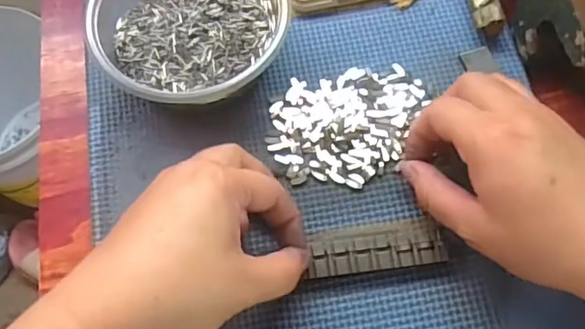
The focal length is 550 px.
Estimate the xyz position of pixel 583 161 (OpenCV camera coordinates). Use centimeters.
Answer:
(12.9, -0.1, 24.8)

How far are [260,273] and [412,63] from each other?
0.185 metres

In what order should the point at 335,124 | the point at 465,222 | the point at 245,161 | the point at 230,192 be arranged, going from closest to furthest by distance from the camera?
the point at 230,192
the point at 465,222
the point at 245,161
the point at 335,124

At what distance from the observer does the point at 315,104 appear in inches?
13.32

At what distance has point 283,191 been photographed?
27.8 cm

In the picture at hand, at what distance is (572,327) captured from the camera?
0.975 ft

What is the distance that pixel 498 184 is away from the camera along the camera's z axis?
0.247m

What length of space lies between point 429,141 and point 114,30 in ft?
0.658

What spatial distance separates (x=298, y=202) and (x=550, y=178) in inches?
5.25

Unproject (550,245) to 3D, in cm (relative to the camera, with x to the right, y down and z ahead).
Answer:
(11.1, 3.6, 23.8)

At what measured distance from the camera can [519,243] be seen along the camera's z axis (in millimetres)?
247

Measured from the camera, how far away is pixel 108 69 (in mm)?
299

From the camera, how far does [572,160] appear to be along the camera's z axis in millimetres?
245

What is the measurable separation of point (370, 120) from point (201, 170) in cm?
13.1

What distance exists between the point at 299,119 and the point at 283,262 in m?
0.109

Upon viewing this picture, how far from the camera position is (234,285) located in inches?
8.95

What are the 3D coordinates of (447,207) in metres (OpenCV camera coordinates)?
(0.077, 0.022, 0.275)

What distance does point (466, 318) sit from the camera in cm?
29.0

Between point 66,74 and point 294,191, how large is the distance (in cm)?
17.9

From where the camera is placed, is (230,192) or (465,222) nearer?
(230,192)

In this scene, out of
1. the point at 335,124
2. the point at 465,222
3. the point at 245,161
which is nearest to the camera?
the point at 465,222

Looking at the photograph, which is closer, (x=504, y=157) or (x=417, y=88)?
(x=504, y=157)

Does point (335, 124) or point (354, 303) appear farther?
point (335, 124)
